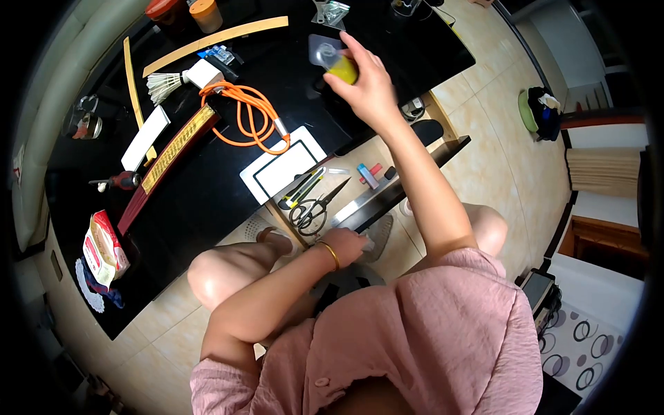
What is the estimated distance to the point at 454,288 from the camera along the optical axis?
18.6 centimetres

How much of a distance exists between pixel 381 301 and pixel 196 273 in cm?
27.8

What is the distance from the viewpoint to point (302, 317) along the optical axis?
0.395 meters

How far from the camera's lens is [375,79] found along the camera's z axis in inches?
9.70

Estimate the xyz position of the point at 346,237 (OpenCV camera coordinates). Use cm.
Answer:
(2.9, 7.4, 41.1)

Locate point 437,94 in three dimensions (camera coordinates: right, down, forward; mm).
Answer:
(502, -502, 829)

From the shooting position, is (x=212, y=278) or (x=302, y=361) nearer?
(x=302, y=361)

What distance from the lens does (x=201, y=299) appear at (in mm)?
266

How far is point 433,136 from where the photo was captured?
584 mm

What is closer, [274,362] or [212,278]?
[274,362]

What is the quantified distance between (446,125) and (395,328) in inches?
23.36

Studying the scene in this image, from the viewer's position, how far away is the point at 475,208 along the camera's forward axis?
15.93 inches

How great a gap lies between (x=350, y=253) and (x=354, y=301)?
0.130 metres

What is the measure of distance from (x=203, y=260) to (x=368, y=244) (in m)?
0.575

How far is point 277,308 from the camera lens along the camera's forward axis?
0.281 meters

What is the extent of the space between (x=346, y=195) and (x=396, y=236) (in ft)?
1.172

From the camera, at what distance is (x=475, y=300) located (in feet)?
0.532

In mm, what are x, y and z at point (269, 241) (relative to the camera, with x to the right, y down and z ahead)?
(-201, 135, 664)

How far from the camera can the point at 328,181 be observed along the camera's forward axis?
0.575 meters

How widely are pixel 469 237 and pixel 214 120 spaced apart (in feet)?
1.428
